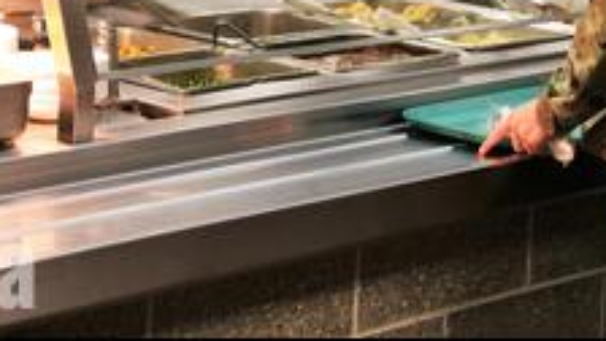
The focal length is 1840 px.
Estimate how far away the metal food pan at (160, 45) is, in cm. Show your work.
Opposite edges: (108, 58), (211, 45)
Real span ~ 16.4 cm
Span in the image = sqrt((211 - 108)**2 + (58 - 45)**2) = 104 px
Depth = focal length * real span / span in the image = 1840 * 16.4 / 104 = 290.2 cm
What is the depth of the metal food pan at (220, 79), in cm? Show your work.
Opposite edges: (126, 82), (315, 72)
Real span ~ 30.8 cm
Span in the image = sqrt((315 - 126)**2 + (82 - 72)**2) = 189 px
Depth = focal length * real span / span in the image = 1840 * 30.8 / 189 = 299.9 cm
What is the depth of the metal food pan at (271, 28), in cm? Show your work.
Opposite edges: (175, 28), (357, 29)
Real span ~ 30.8 cm
Span in the image = sqrt((357 - 175)**2 + (29 - 28)**2) = 182 px
Depth = focal length * real span / span in the image = 1840 * 30.8 / 182 = 311.4 cm
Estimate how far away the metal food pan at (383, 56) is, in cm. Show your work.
Opposite edges: (300, 63), (445, 51)
Real span ~ 25.6 cm
Span in the image = sqrt((445 - 300)**2 + (63 - 51)**2) = 145 px
Depth = focal length * real span / span in the image = 1840 * 25.6 / 145 = 324.9 cm
